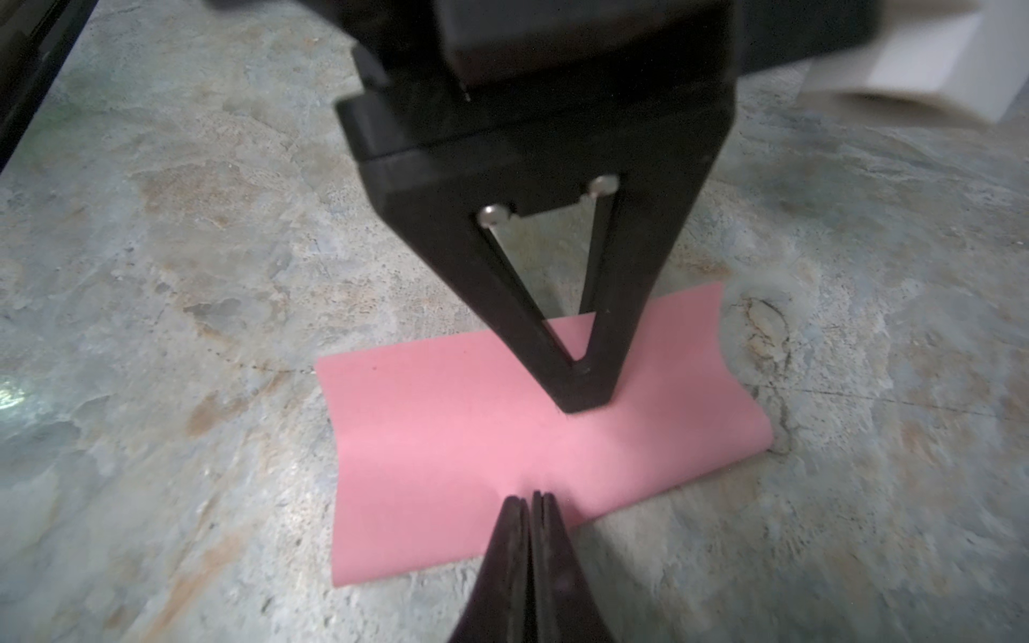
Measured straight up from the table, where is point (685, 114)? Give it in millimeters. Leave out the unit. 80
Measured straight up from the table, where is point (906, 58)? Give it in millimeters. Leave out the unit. 79
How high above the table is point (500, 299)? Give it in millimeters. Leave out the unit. 48
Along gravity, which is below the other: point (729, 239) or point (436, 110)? point (729, 239)
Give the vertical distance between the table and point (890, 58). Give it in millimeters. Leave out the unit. 78
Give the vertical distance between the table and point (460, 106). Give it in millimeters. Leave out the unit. 82
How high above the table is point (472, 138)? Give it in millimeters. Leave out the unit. 78
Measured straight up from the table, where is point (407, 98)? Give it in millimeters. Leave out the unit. 83
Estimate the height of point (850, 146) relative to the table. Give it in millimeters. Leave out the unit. 0
